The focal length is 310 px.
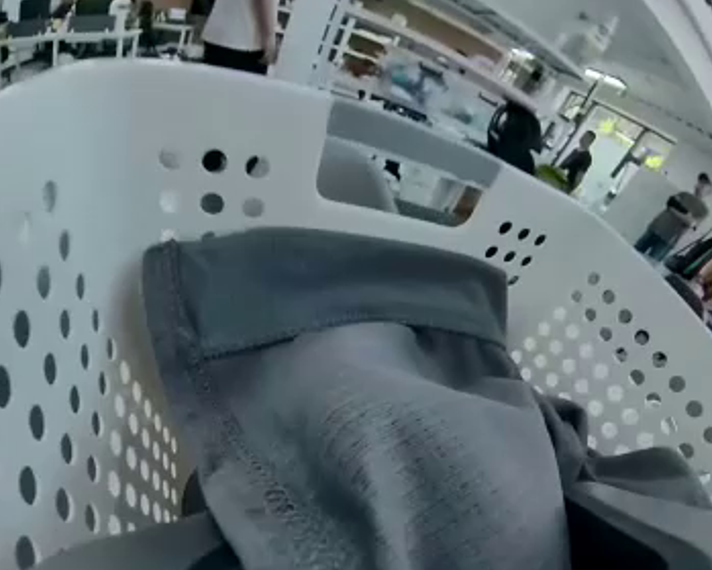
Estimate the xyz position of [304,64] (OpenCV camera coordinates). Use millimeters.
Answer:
(-397, -1410, 1884)

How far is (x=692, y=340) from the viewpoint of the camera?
3.80 inches

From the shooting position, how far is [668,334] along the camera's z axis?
109 mm

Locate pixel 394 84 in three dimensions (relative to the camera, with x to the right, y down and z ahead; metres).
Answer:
(0.193, -1.388, 2.000)

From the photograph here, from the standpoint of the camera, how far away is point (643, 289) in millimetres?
125

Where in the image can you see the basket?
(49, 313)

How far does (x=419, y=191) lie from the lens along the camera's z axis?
2953 mm

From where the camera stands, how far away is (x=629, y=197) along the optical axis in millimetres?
3519

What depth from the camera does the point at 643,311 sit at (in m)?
0.124

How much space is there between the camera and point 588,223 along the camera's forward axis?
15.4 centimetres

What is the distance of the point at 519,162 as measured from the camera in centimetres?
115.7

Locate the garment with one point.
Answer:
(396, 501)
